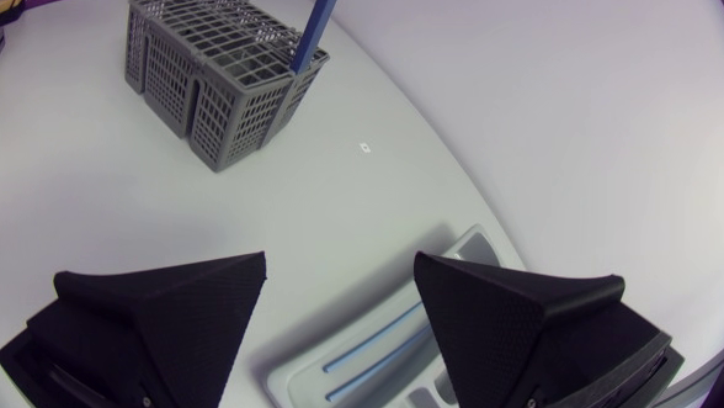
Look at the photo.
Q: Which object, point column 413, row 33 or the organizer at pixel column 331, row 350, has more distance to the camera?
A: point column 413, row 33
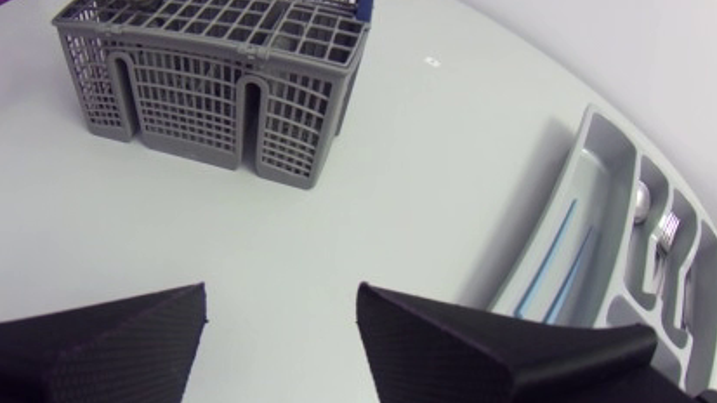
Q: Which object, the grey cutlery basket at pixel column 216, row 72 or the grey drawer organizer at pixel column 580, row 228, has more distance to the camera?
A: the grey drawer organizer
